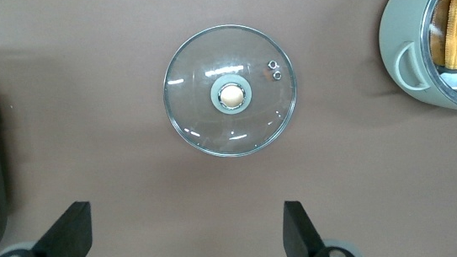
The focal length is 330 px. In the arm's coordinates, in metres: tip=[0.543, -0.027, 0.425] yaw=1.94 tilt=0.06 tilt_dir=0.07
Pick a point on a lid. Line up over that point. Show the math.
Lid: at (230, 90)
Spot straight below the gripper: (207, 85)
Offset right in the image: about 0.039 m
Offset up in the image: about -0.005 m
Image right, in the arm's axes = (cos(yaw), sin(yaw)) = (cos(1.94), sin(1.94)) = (-0.361, 0.933)
Image up, in the arm's axes = (-sin(yaw), cos(yaw)) = (-0.933, -0.361)
Move = offset right * image right + offset up * image up = 0.039 * (-0.361, 0.933) + (-0.005) * (-0.933, -0.361) = (-0.009, 0.038) m
Target = tip + move = (0.543, -0.027) + (-0.009, 0.038) = (0.534, 0.011) m
Length of the move = sqrt((-0.009)^2 + 0.038^2) = 0.039 m
Lined up before the move (within 0.02 m)? 0.039 >= 0.02, so no
